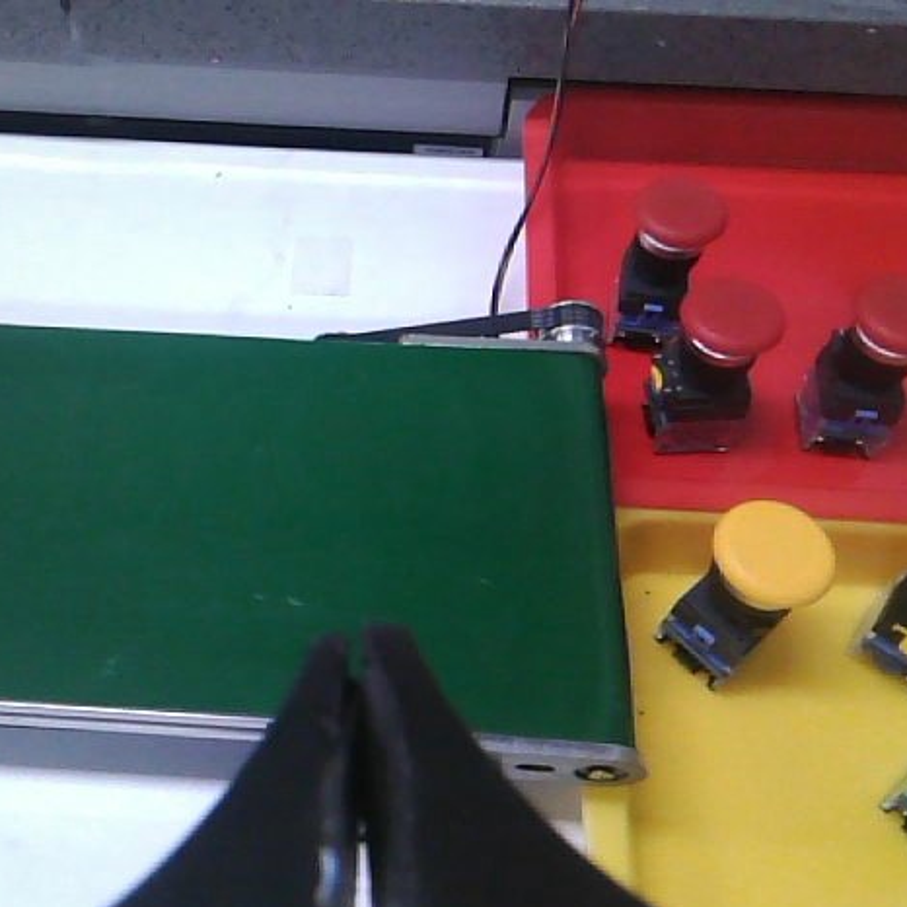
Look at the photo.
* **range the red button at (682, 213) to the yellow button at (773, 553) (cm):** 15.6
* **real distance the yellow tray at (756, 828) to the red tray at (847, 189) (cm):** 33.9
* **the yellow button at (773, 553) width (real) (cm):** 3.7
* **greater camera distance (the yellow button at (773, 553), the red button at (682, 213)):** red button
* **the red button at (682, 213) aperture needed (cm):** 3.5
